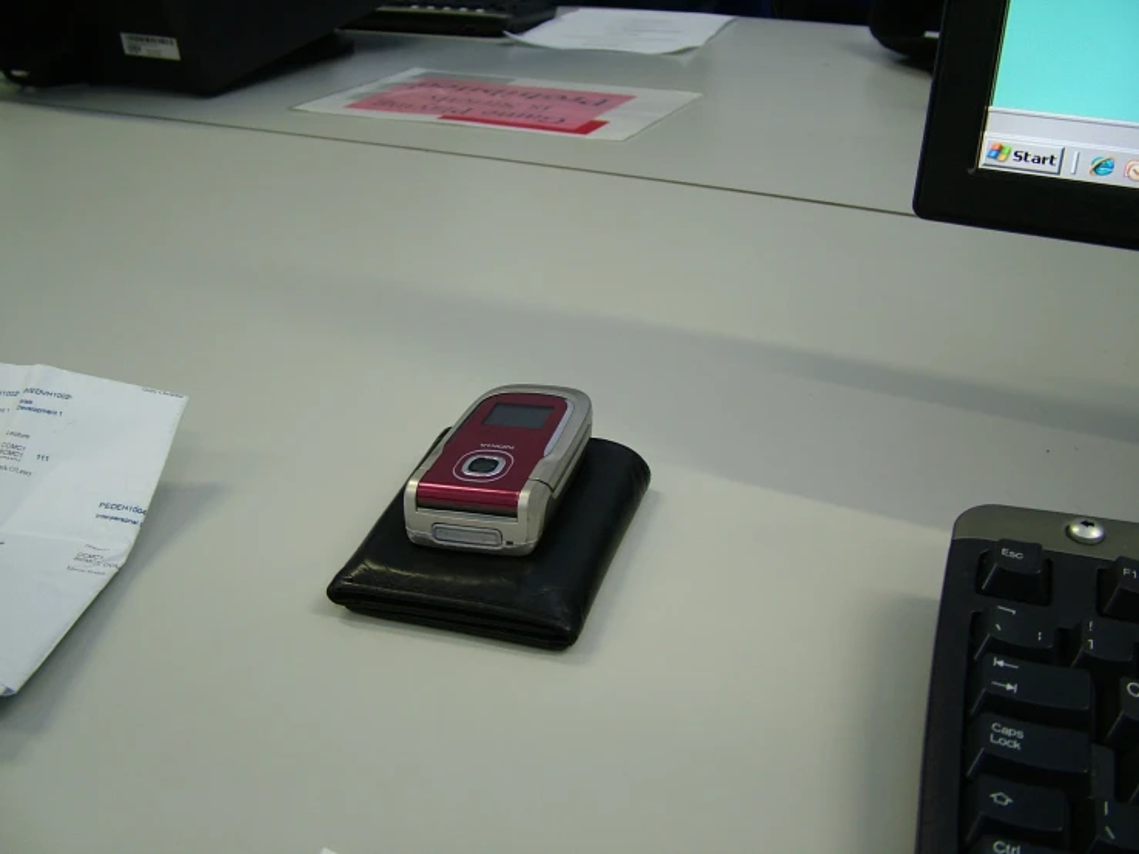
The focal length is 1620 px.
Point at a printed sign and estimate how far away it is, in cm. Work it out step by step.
Location: (506, 104)
Edge pixels: (302, 104), (691, 100)
Apparent size = √((691 − 302)² + (104 − 100)²) = 389 px
True size ≈ 25.5 cm
Distance = focal length × true size / apparent size = 1620 × 25.5 / 389 = 106.2 cm
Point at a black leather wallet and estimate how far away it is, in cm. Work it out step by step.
Location: (504, 581)
Edge pixels: (332, 600), (634, 514)
Apparent size = √((634 − 332)² + (600 − 514)²) = 314 px
True size ≈ 10.2 cm
Distance = focal length × true size / apparent size = 1620 × 10.2 / 314 = 52.6 cm
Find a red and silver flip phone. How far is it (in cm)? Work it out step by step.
Location: (500, 470)
Edge pixels: (419, 544), (583, 393)
Apparent size = √((583 − 419)² + (544 − 393)²) = 223 px
True size ≈ 7.4 cm
Distance = focal length × true size / apparent size = 1620 × 7.4 / 223 = 53.8 cm
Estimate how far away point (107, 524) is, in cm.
56.0
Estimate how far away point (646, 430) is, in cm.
62.8
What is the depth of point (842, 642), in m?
0.518
